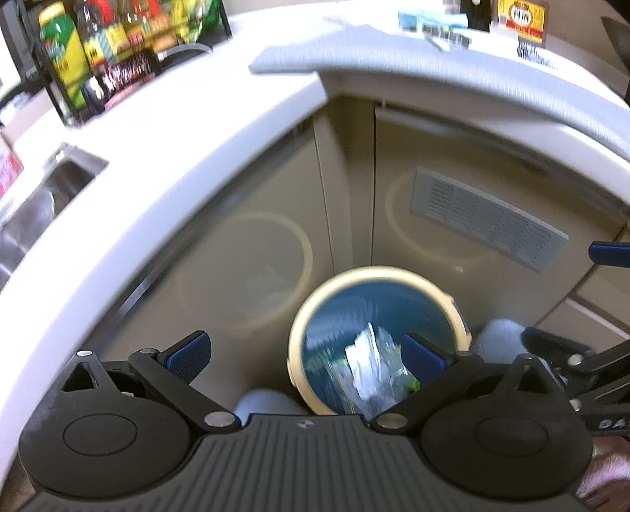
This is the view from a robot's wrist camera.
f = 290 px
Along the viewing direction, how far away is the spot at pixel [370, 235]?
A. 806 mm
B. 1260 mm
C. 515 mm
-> C. 515 mm
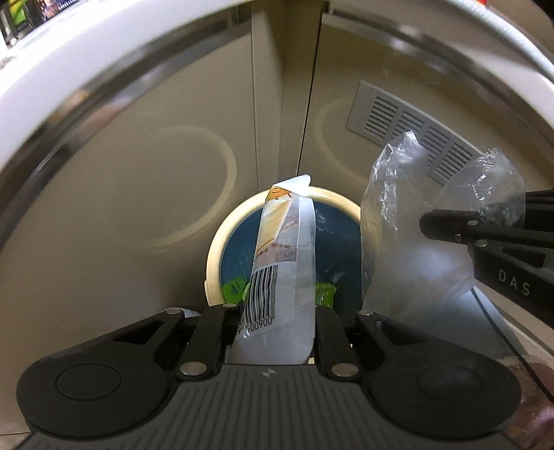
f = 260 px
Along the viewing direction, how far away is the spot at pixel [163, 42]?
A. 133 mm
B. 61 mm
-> A. 133 mm
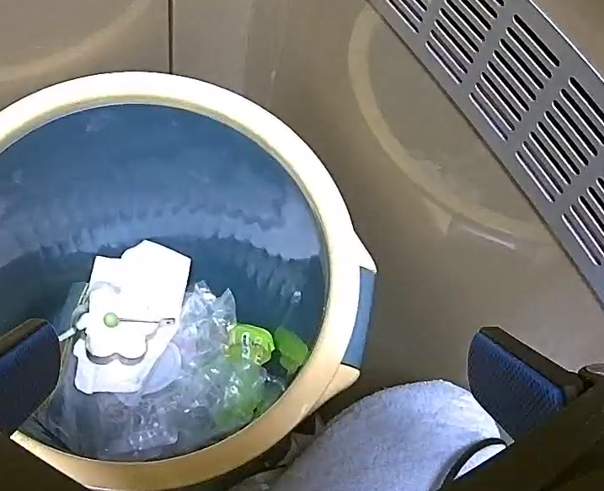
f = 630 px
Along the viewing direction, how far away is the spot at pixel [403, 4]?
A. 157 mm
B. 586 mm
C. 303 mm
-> C. 303 mm
